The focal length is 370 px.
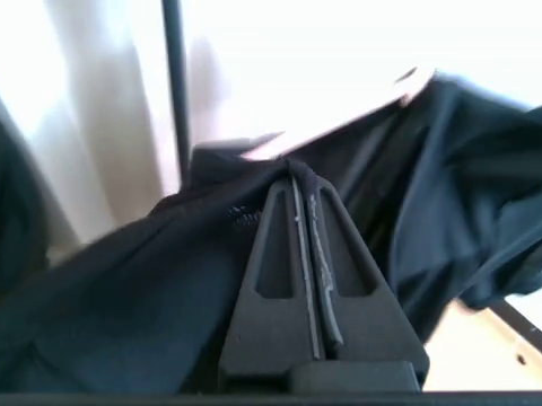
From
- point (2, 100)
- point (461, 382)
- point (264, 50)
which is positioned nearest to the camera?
point (2, 100)

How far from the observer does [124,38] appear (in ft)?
1.807

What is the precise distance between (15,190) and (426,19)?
877 mm

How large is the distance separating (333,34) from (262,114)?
8.61 inches

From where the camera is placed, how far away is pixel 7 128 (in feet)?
1.620

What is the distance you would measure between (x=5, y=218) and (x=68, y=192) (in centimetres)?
16.6

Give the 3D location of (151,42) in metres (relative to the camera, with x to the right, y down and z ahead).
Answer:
(-0.185, -0.251, 0.573)

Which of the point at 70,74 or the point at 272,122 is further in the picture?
the point at 272,122

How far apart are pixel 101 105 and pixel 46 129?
8.9cm

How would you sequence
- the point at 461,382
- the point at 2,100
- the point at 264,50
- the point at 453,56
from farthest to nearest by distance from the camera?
1. the point at 461,382
2. the point at 453,56
3. the point at 264,50
4. the point at 2,100

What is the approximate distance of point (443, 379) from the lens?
122.9cm

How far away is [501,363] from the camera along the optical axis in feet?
4.202

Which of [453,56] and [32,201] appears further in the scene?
[453,56]

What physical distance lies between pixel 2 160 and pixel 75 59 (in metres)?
0.177

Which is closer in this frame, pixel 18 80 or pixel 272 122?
pixel 18 80

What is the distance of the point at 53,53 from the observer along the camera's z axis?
1.681ft

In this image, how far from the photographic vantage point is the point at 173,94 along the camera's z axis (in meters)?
0.630

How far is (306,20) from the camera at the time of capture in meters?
0.694

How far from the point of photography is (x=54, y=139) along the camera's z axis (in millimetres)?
579

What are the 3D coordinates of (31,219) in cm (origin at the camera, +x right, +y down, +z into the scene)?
(-34.9, 2.4, 53.5)

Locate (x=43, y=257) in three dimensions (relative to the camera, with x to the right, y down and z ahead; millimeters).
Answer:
(-370, 89, 598)

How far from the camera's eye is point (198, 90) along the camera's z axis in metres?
0.693

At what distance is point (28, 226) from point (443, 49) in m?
0.950
